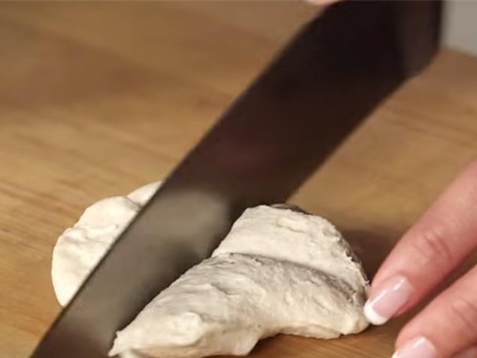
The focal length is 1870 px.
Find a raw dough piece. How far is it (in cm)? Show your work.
Position in the image: (241, 308)
Edges: (117, 334), (357, 295)
Size in pixels = √((357 − 117)² + (334 − 295)²) = 243 px
True size ≈ 6.8 cm
Distance from the camera = focal length × true size ÷ size in pixels = 1870 × 6.8 ÷ 243 = 52.3 cm
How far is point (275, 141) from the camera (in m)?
0.540
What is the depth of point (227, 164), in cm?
53.5
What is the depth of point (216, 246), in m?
0.549
